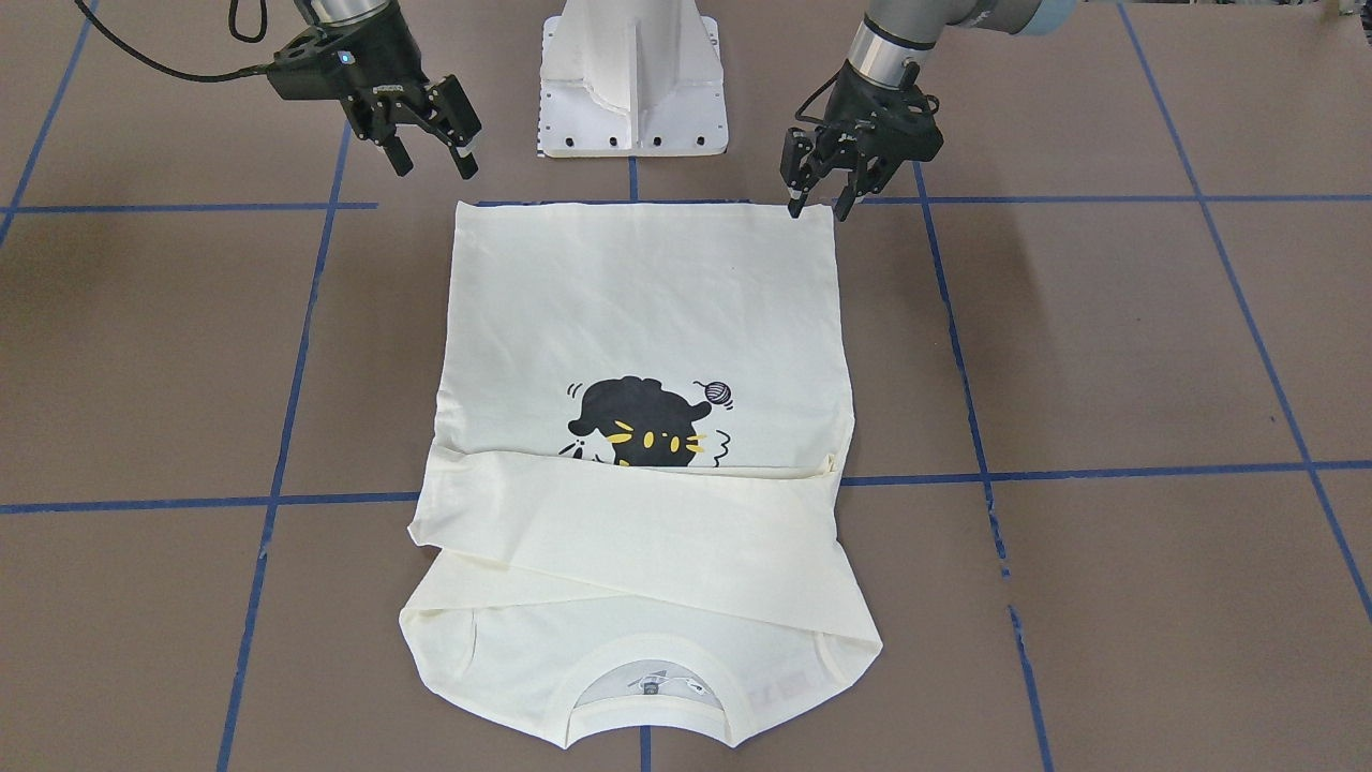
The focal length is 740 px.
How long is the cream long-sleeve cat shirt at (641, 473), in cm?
65.6
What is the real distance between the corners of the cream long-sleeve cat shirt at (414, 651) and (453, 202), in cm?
56.0
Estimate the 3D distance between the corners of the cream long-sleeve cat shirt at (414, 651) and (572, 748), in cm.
18.7
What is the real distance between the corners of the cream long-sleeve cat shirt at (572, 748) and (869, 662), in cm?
31.1
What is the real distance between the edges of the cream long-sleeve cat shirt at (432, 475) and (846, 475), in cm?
45.8
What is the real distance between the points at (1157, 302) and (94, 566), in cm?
128.9
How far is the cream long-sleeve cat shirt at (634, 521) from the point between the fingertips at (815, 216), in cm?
41.4
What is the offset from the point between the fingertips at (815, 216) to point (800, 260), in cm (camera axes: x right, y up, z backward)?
-0.4, -3.6, -9.3
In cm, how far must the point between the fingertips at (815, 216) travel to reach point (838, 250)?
11.2
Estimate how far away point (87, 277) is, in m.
0.92
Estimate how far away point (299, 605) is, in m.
0.77
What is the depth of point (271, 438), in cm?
84.1
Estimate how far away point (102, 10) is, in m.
1.10
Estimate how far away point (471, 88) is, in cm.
107.0
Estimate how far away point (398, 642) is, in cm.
75.5
